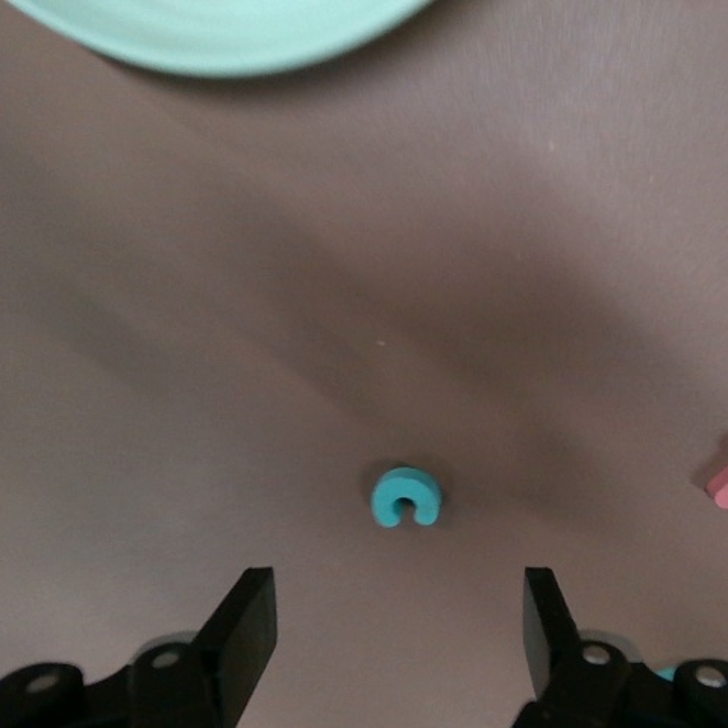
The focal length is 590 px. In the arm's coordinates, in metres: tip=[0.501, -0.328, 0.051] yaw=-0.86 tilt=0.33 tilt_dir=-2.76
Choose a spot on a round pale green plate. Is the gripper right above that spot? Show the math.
Round pale green plate: pixel (223, 38)
Going straight down, the gripper lands at: (422, 484)
Error right in the image ≈ -0.048 m
Error up in the image ≈ 0.143 m
Image right, in the arm's axes = (cos(yaw), sin(yaw)) = (cos(-0.86), sin(-0.86)) = (0.652, -0.758)
Image up, in the arm's axes = (-sin(yaw), cos(yaw)) = (0.758, 0.652)
Move = error right · image right + error up · image up = -0.048 · (0.652, -0.758) + 0.143 · (0.758, 0.652) = (0.077, 0.130) m
New position = tip + move = (0.501, -0.328) + (0.077, 0.130) = (0.578, -0.198) m
Distance to move = √(0.077² + 0.130²) = 0.151 m
Lined up (within 0.02 m)? 0.151 ≥ 0.02, so no
